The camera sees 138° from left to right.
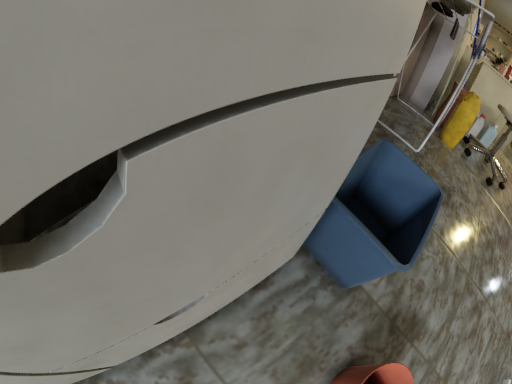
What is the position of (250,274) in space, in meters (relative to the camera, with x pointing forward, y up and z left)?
(0.305, -0.125, 0.008)

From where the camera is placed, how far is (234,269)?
222 millimetres

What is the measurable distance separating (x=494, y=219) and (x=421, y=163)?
69.3 cm

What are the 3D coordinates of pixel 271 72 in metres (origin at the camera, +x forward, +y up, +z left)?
(0.066, 0.042, -0.005)

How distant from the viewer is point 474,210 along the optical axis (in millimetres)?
705

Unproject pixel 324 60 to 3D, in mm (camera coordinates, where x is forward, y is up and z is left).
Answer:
(76, 57, -30)

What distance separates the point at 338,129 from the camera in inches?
5.36

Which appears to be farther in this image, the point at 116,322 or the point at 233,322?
the point at 233,322

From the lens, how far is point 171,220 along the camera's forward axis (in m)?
0.089

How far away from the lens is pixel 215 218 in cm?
11.4

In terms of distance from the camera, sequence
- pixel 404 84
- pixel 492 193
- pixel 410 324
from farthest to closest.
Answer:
pixel 404 84 → pixel 492 193 → pixel 410 324

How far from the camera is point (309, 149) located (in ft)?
0.423

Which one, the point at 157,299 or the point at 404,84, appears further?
the point at 404,84

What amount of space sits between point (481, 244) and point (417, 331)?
658mm

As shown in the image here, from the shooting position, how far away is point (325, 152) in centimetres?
15.0

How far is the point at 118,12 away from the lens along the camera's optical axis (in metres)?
0.026

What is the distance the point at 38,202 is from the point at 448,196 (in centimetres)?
143.6

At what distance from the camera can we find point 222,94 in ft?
0.200

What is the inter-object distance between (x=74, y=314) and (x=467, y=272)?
1.080 meters

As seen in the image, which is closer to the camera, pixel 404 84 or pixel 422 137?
pixel 422 137

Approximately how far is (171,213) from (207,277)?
0.392 ft

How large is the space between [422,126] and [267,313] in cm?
152.5

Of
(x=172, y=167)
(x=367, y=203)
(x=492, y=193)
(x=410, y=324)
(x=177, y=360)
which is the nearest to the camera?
(x=172, y=167)
